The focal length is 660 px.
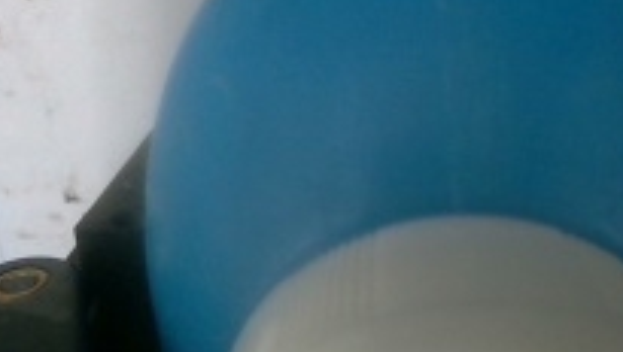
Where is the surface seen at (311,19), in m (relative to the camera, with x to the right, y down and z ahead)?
(0.000, -0.019, 0.079)

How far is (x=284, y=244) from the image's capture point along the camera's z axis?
0.078 meters

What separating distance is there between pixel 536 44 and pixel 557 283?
2.9 centimetres

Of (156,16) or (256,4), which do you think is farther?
(156,16)

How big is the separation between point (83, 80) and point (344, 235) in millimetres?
230

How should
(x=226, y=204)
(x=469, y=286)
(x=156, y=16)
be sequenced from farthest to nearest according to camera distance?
1. (x=156, y=16)
2. (x=226, y=204)
3. (x=469, y=286)

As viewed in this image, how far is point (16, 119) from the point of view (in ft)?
0.948

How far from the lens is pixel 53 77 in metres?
0.279

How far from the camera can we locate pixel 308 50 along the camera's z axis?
7.9 cm

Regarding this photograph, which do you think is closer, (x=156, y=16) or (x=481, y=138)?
(x=481, y=138)

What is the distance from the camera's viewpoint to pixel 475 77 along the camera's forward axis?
0.245ft

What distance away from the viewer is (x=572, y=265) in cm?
6.5

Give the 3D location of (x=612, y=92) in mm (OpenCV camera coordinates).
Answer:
(36, -10, 76)

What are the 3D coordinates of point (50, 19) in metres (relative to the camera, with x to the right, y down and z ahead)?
(-0.106, -0.064, 0.269)

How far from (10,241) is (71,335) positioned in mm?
261

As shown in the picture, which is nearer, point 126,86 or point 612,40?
point 612,40

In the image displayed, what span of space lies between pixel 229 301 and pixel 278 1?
0.123 ft

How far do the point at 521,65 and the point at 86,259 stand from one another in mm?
65

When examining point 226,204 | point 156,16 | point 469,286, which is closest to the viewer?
point 469,286

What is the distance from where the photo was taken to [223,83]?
0.270 ft

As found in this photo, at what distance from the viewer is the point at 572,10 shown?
0.077 meters

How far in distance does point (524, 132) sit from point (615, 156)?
0.037 feet

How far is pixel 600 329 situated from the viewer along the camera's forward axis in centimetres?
5.7
